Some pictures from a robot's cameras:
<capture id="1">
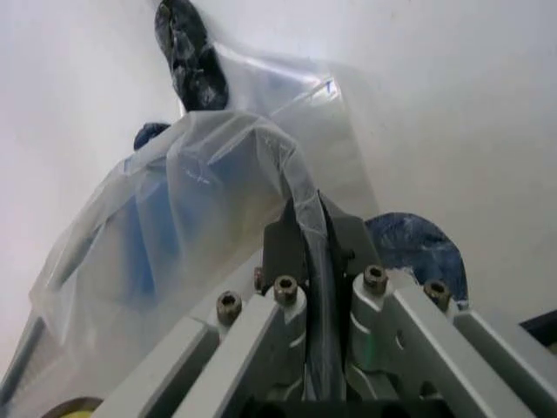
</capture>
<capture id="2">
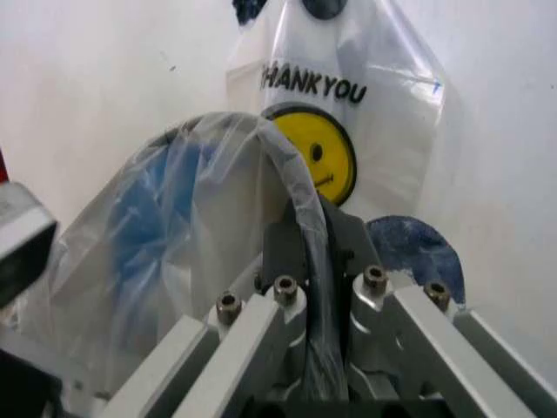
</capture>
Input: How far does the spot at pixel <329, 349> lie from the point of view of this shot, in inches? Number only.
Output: 4
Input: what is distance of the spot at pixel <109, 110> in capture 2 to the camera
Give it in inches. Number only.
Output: 20
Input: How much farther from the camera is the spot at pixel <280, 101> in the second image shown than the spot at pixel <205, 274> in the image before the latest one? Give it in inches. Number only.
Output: 6
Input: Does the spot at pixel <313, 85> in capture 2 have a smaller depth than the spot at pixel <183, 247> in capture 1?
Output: no
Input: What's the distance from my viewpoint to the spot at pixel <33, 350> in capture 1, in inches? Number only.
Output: 7
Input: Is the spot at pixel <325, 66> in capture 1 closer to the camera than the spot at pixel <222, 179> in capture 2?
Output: no
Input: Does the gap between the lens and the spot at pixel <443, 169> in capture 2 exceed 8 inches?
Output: yes
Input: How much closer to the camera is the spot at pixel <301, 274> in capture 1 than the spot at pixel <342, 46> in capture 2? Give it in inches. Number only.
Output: 10
